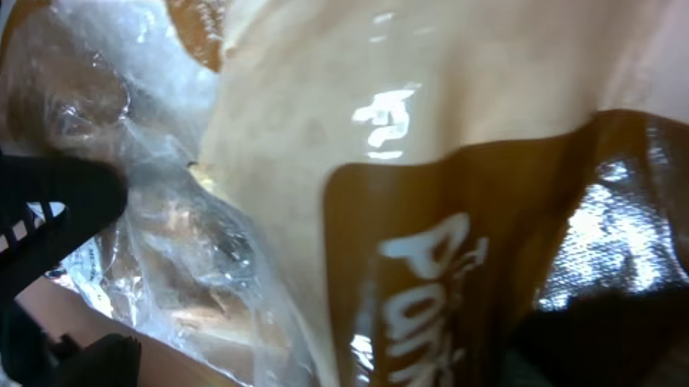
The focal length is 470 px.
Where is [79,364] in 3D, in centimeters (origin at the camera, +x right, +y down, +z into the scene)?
(-4.4, 2.9, 7.5)

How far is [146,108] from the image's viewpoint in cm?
10.5

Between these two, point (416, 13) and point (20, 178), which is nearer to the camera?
point (416, 13)

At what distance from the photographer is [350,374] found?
74mm

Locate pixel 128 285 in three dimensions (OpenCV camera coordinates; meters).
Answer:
(-0.065, 0.028, 0.135)

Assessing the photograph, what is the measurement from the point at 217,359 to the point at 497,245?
0.252ft

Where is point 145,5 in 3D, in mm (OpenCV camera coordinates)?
(-40, -38, 91)

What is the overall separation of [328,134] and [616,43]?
0.133 ft

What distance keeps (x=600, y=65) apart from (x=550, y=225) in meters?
0.026

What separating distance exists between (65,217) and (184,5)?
7.1cm

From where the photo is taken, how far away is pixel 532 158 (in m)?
0.069

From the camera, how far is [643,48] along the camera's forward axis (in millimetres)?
63

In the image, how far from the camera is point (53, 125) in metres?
0.122

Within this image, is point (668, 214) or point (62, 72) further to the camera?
point (62, 72)

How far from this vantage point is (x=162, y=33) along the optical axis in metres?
0.092

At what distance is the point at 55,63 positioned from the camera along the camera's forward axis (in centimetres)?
11.4

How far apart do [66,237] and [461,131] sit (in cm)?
11.0

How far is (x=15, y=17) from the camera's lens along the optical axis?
0.364ft

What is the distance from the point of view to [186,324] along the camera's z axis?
0.120 m

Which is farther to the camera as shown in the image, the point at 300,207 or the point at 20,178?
the point at 20,178
